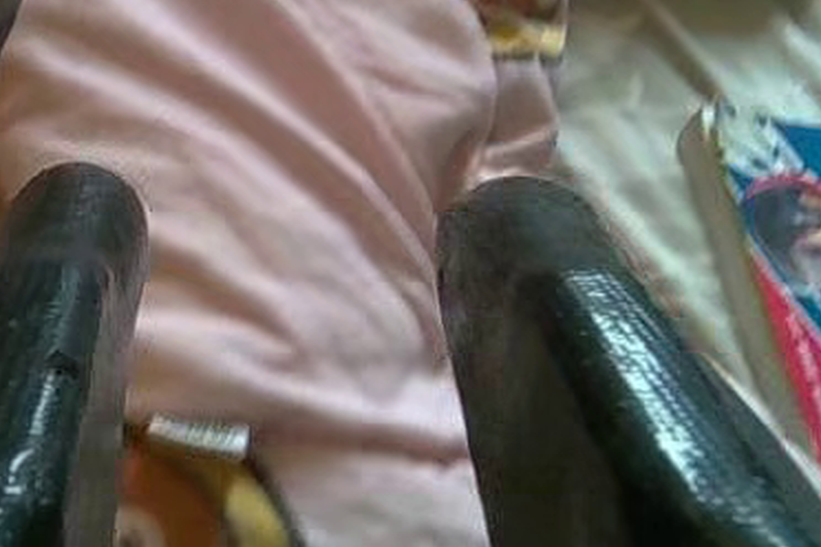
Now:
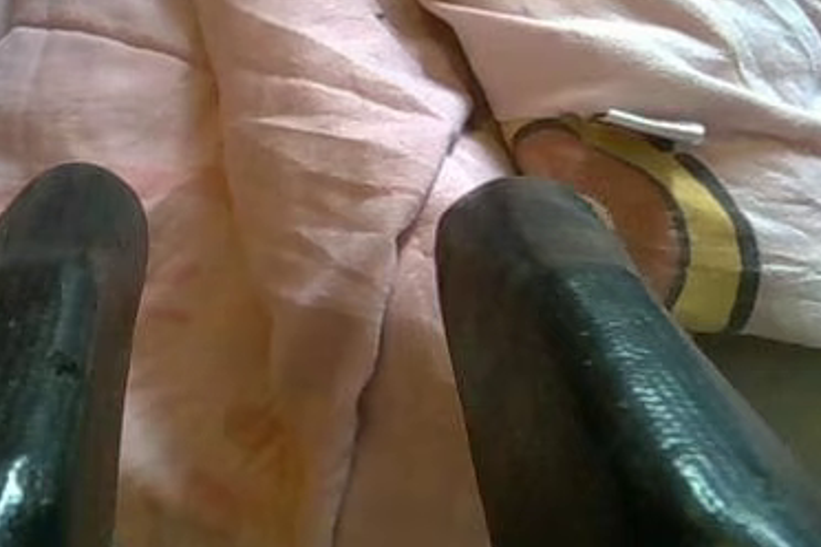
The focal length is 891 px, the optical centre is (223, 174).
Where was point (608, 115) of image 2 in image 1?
[151, 427]
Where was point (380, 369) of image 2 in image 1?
out of view
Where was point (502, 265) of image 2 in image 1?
on the gripper
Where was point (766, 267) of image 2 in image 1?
out of view
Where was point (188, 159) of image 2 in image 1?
out of view
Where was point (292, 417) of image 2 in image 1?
out of view
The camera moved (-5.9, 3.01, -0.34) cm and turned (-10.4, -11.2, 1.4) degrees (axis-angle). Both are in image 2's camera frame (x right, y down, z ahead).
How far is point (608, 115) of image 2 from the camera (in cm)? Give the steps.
Match in image 1: (151, 427)
Lens distortion: small
Without the rotation = (151, 427) rotated by (10.4, 11.2, -1.4) degrees = (330, 259)
Shift in x = 330 − 608 = -278 px
Pixels from centre = 330 − 223 = 107 px
Depth = (focal length × move right − pixels from centre × move ahead) ÷ shift = (891 × (-5.9) − 107 × (-0.34)) ÷ (-278) = (-5256.9 − (-36.38)) ÷ (-278) = -5220.52 ÷ (-278) = 18.8 cm
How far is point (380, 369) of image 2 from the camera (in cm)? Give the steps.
Match in image 1: out of view, so can't triangulate
Estimated depth ≈ 17.8 cm
